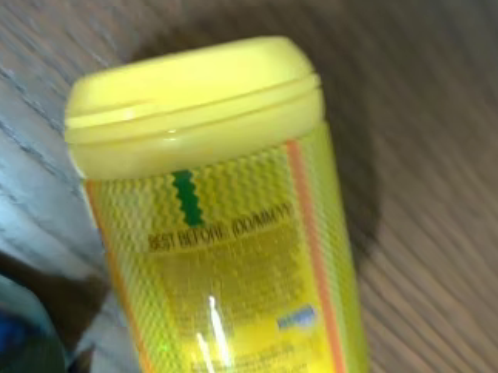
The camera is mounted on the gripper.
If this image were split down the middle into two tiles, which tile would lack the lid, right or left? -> Right
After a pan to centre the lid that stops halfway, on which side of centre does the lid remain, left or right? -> Left
